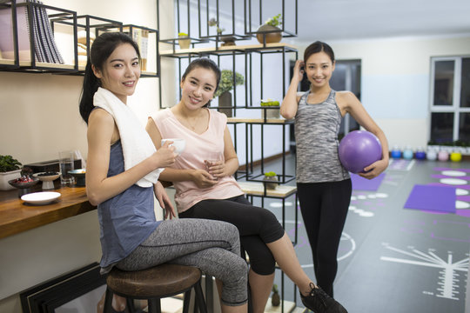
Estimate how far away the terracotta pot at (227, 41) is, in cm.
283.4
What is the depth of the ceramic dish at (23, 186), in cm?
169.9
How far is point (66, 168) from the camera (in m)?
1.912
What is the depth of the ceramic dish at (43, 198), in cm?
155.5
